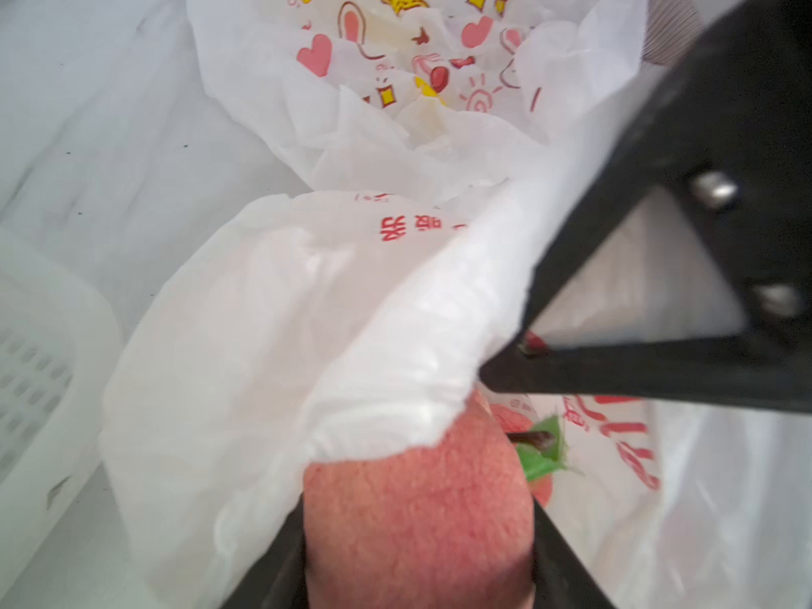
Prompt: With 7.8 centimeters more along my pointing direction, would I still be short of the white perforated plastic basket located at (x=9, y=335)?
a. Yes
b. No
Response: a. Yes

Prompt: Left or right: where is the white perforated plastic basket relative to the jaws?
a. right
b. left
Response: b. left

